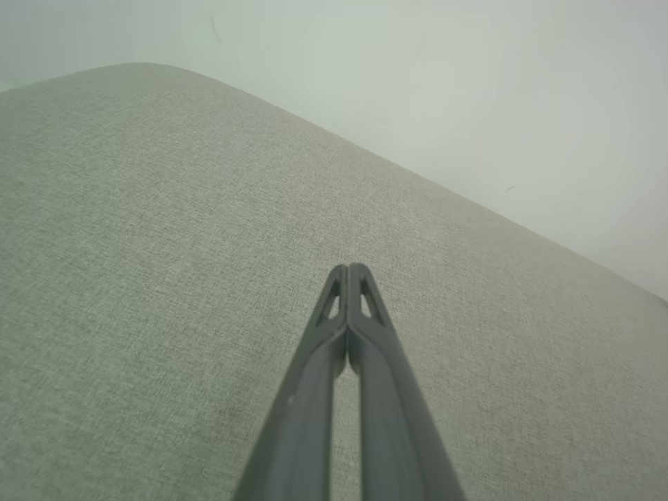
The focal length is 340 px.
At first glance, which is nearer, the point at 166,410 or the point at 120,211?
the point at 166,410

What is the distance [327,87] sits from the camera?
60.1 cm

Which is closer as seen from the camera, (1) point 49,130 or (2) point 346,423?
(2) point 346,423

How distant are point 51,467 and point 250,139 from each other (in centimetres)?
29.7

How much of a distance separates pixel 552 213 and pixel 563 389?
51.0cm

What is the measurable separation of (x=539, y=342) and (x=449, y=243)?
11.6 cm

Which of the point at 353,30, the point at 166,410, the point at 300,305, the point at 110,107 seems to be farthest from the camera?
the point at 353,30

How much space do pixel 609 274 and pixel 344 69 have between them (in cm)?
52.4

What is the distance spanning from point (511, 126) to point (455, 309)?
0.464 m

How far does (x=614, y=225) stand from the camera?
0.636 m

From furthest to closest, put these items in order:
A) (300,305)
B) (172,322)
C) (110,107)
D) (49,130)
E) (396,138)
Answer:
(396,138) > (110,107) > (49,130) > (300,305) > (172,322)

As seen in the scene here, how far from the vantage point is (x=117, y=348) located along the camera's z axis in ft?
0.531

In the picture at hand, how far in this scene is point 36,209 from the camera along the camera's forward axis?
200 mm

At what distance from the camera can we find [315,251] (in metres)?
0.251

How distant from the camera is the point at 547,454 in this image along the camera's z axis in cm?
20.0

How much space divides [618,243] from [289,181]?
707 millimetres

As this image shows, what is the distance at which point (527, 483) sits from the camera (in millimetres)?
183

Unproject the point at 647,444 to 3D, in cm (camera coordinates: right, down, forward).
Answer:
(24.0, 14.8, 23.5)

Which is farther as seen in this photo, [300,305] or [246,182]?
[246,182]

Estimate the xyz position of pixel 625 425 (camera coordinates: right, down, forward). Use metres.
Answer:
(0.225, 0.135, 0.240)

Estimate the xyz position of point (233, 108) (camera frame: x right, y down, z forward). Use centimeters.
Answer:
(-11.5, -16.3, 39.7)

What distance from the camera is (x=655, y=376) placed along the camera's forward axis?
302 mm

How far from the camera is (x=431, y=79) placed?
56.6cm
